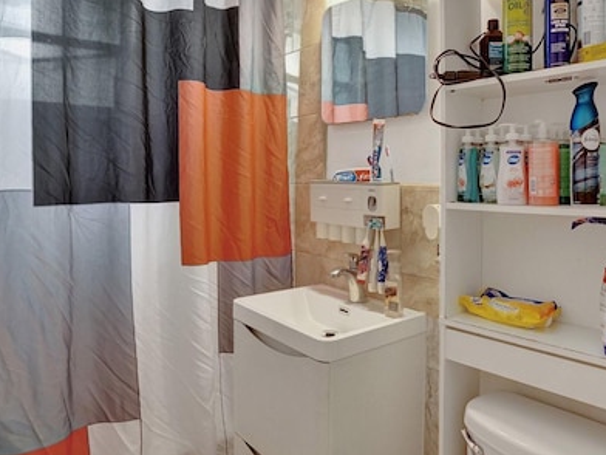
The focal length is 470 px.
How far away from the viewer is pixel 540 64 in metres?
1.09

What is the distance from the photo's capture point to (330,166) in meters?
1.76

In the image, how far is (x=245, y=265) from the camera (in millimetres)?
1797

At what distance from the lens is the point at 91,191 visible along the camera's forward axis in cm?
148

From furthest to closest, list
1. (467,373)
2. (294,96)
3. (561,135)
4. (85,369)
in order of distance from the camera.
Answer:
(294,96)
(85,369)
(467,373)
(561,135)

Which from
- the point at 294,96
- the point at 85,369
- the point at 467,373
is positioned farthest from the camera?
the point at 294,96

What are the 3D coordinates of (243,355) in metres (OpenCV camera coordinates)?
(-0.18, 0.38, 1.51)

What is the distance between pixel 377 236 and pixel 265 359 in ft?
1.60

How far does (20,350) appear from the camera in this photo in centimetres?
142

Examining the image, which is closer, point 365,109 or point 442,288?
point 442,288

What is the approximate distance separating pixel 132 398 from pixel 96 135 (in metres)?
0.85

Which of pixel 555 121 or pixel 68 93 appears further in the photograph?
pixel 68 93

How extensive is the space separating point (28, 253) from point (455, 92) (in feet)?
4.19

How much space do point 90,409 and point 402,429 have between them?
95cm

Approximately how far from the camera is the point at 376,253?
1452 millimetres

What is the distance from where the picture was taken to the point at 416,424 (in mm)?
1446

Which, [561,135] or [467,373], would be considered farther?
[467,373]

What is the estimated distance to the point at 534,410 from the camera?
3.66ft

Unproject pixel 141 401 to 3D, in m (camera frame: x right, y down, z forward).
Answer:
(-0.53, 0.56, 1.61)

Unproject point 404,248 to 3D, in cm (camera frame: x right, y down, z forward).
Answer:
(31, 6, 148)

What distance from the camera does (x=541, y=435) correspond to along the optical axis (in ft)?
3.36

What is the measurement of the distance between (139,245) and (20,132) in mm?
497

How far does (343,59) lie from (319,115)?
9.2 inches
